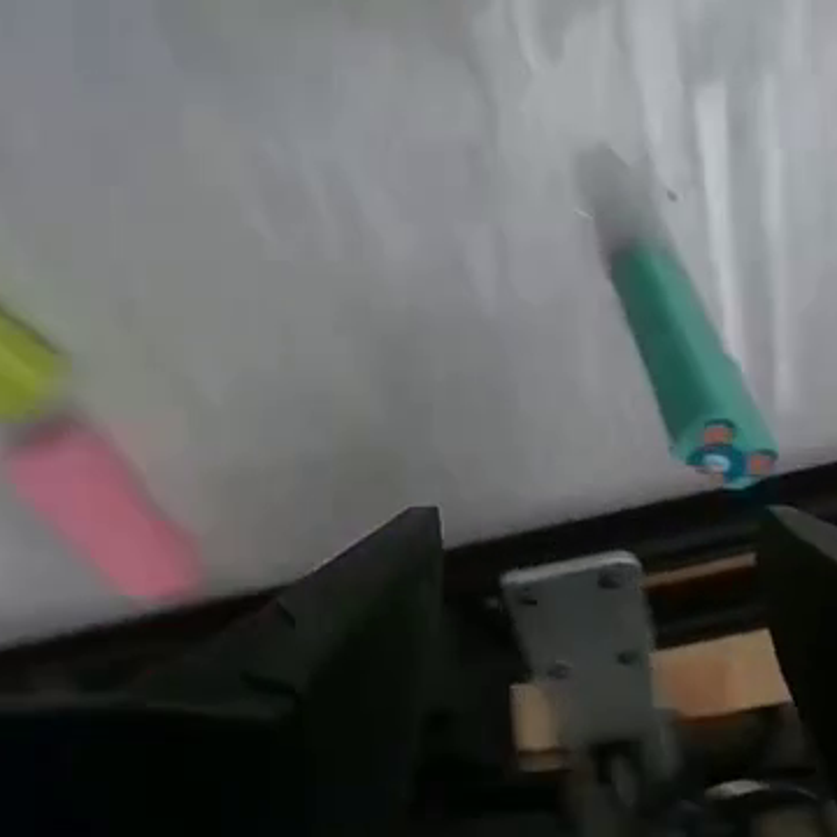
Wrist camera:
For the pink block at 70,477, the width is 3 cm.
The estimated depth of the pink block at 70,477 from the camera is 24 cm.
